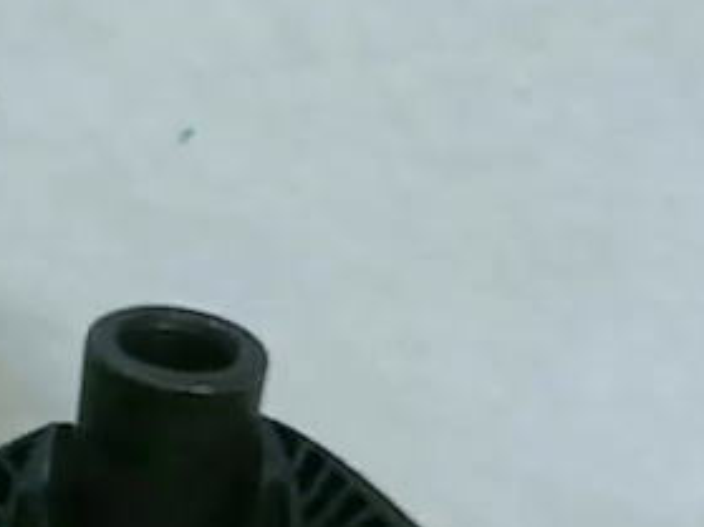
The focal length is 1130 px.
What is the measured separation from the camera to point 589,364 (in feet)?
0.552

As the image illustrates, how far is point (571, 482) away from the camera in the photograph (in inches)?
6.57

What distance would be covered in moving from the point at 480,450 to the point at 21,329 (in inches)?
2.65

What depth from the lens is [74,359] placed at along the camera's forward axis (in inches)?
6.17

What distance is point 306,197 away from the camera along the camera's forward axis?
0.163m

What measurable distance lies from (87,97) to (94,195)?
14 mm

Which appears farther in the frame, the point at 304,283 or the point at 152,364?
the point at 304,283

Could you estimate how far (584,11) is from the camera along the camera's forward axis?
0.561ft

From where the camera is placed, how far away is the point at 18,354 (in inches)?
6.10

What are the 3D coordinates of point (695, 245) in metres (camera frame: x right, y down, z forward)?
(0.048, -0.002, 0.172)

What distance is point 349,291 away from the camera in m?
0.163

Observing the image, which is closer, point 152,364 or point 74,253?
point 152,364

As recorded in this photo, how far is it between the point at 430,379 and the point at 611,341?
27mm

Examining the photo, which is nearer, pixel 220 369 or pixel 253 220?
pixel 220 369

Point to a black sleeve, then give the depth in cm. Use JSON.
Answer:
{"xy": [162, 417], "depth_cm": 11.0}

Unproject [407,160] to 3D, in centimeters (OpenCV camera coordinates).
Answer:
(0.8, -1.5, 16.6)

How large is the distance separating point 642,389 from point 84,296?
0.080m

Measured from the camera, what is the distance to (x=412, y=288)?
165mm
